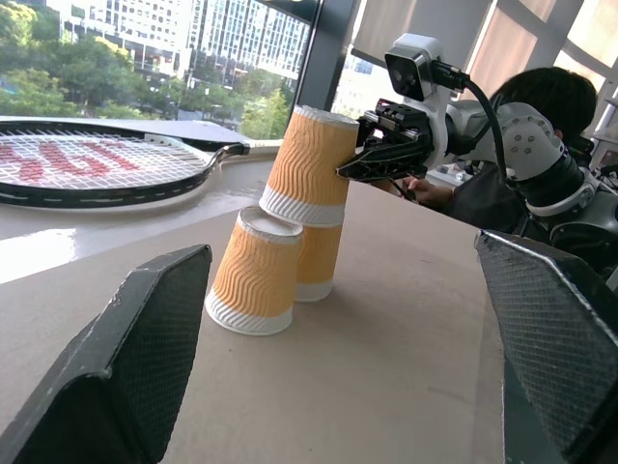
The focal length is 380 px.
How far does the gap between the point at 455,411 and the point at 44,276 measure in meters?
0.33

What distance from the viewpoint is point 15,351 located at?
22.0 cm

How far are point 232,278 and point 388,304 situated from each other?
0.18 metres

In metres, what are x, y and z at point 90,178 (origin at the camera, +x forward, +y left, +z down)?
(0.403, 0.233, -0.058)

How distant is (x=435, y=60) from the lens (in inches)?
13.25

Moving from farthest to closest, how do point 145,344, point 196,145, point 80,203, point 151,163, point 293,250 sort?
point 196,145
point 151,163
point 80,203
point 293,250
point 145,344

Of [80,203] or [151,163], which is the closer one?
[80,203]

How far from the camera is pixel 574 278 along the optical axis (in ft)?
0.23

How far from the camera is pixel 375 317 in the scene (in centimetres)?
36.6

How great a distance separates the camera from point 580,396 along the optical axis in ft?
0.21

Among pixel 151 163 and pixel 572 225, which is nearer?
pixel 572 225

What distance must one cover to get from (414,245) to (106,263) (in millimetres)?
405

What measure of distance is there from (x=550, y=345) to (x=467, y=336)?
0.33 meters

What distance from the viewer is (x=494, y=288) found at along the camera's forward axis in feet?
0.31

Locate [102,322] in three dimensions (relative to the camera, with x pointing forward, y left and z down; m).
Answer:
(0.063, 0.035, 0.015)

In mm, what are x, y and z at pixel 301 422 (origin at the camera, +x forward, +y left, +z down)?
(230, 4, 116)

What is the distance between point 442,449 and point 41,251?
0.34 m

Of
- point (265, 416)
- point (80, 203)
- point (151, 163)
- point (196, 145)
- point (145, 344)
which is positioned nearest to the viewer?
point (145, 344)

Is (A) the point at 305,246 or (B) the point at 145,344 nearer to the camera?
(B) the point at 145,344

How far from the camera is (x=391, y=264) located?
482mm

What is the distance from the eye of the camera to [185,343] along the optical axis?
83mm

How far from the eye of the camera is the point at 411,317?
380mm

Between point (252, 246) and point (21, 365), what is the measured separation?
0.15m
